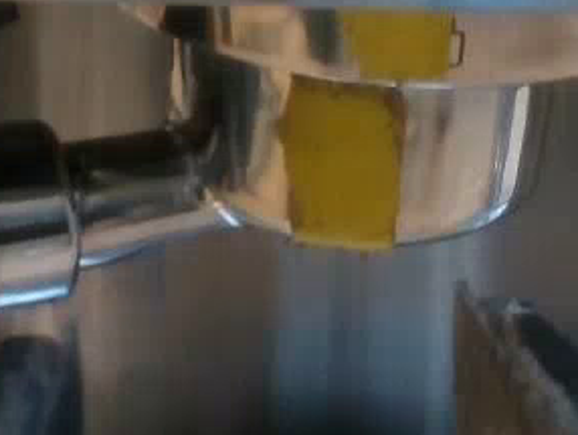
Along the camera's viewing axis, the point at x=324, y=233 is 7.1 inches out.
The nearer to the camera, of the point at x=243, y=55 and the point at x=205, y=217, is the point at x=243, y=55.
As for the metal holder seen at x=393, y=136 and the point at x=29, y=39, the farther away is the point at x=29, y=39.
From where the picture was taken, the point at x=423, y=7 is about 5.0 inches away.
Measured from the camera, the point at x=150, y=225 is 7.6 inches away.
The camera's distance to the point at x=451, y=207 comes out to 7.1 inches.
